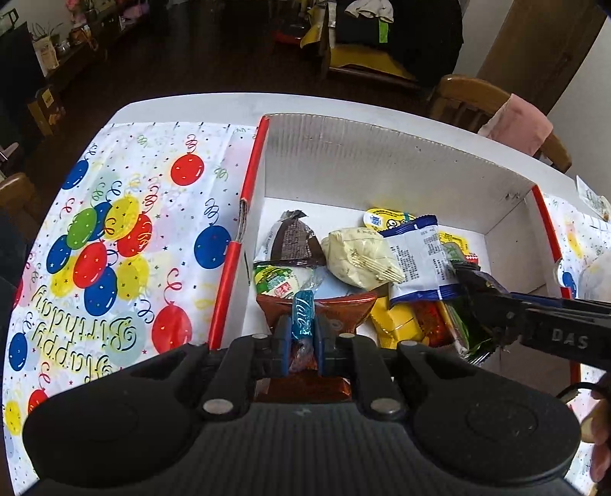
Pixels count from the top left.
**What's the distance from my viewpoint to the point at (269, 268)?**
Around 24.6 centimetres

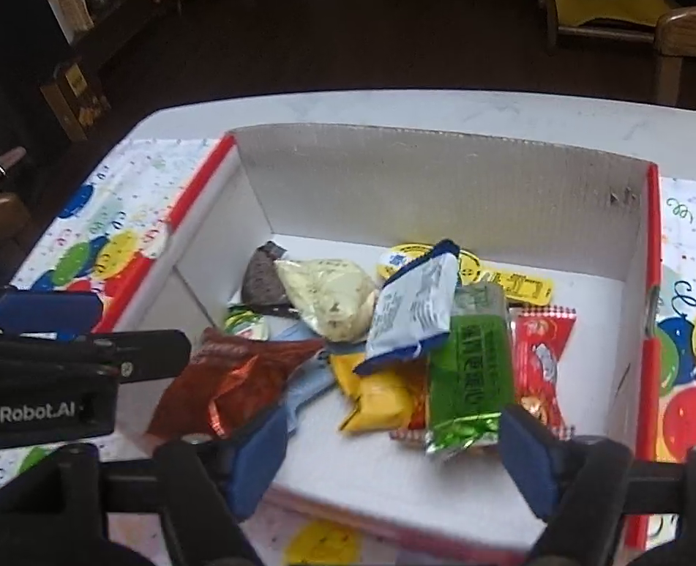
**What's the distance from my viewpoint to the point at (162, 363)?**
Around 19.5 centimetres

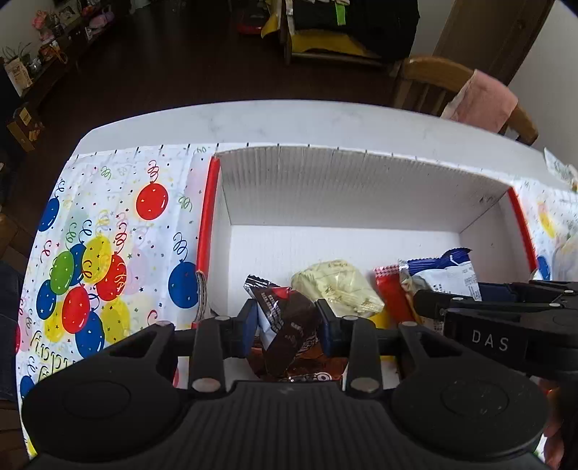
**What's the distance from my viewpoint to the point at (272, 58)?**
Around 160.0 centimetres

